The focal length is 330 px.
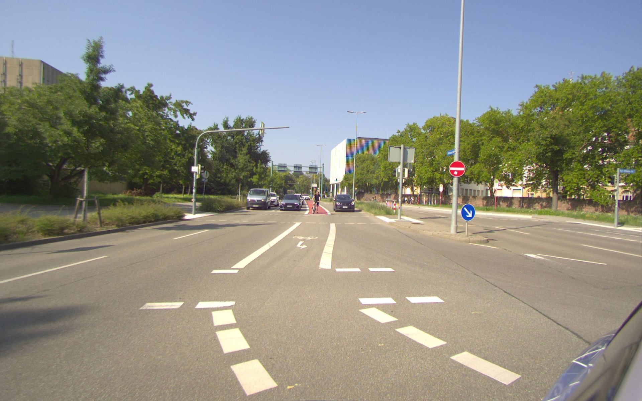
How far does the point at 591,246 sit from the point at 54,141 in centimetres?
1781

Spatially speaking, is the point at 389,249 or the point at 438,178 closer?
the point at 389,249

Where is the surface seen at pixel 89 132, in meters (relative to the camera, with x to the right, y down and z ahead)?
(-8.24, -2.23, 12.03)

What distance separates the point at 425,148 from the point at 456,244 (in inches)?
2280

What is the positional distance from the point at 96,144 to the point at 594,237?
61.5 feet

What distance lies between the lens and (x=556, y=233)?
1387cm

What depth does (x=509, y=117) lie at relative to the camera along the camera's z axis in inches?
2085

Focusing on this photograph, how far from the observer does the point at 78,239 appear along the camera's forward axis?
10067 millimetres

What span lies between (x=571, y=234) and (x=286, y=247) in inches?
482

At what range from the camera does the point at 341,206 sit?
28.5 meters

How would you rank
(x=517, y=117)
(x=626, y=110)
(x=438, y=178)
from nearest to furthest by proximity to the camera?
(x=626, y=110) → (x=517, y=117) → (x=438, y=178)

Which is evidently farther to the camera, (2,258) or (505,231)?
(505,231)

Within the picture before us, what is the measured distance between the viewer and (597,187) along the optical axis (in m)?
45.5

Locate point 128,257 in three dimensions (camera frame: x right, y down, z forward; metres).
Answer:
(-4.25, 1.33, 7.50)

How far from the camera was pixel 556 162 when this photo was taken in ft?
111

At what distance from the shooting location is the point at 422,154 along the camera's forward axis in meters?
65.3

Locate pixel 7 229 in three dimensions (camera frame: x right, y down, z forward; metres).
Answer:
(-8.22, 0.85, 8.84)

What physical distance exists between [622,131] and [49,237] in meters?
64.8

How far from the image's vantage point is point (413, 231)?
539 inches

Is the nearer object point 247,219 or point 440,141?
point 247,219

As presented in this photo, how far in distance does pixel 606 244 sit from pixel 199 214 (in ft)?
64.9

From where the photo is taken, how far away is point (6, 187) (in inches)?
1099

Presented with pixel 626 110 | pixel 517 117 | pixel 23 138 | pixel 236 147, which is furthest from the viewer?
pixel 236 147
